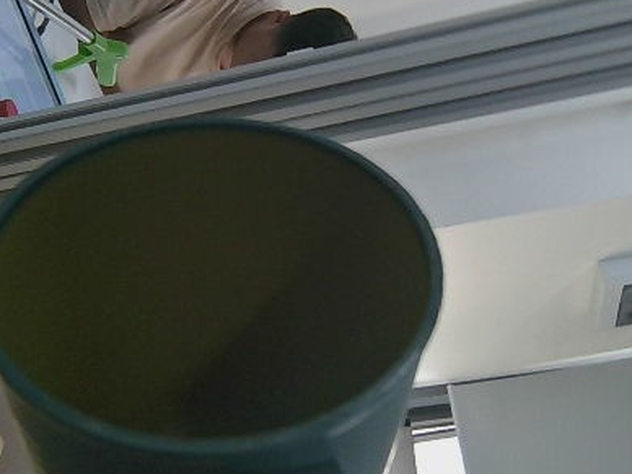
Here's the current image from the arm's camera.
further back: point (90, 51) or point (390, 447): Point (90, 51).
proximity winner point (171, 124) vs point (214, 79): Point (171, 124).
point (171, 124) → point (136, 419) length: 8.2 cm.
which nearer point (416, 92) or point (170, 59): Point (416, 92).
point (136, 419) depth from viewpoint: 19.1 cm.
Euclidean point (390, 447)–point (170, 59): 152.1 cm.
